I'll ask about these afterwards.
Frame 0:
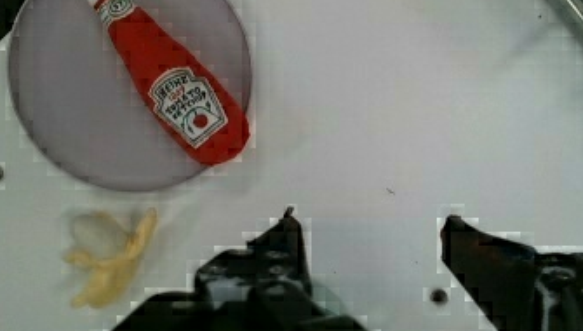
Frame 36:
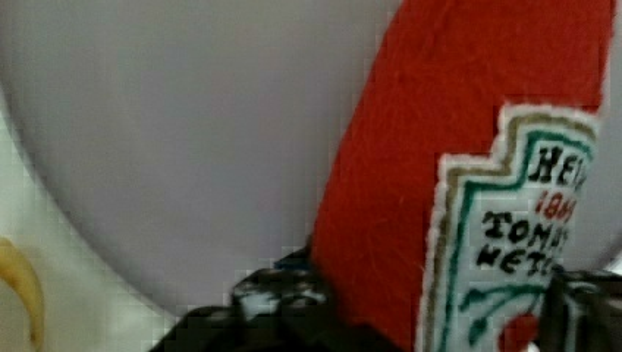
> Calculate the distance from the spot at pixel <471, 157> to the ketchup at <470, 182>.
0.007 m
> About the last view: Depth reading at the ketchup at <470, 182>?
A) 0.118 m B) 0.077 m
A)
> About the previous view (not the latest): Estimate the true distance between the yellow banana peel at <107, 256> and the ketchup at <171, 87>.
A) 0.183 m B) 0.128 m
A)
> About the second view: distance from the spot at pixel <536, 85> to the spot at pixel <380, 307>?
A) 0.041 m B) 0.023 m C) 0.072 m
C)
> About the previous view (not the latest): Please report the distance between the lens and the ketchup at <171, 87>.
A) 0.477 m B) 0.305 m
A)
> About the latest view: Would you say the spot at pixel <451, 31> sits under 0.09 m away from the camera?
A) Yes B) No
B)
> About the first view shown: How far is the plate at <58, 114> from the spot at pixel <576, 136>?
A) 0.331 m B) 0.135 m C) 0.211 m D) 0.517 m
D)
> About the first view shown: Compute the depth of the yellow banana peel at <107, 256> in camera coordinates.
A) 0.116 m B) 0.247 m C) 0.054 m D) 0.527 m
D)
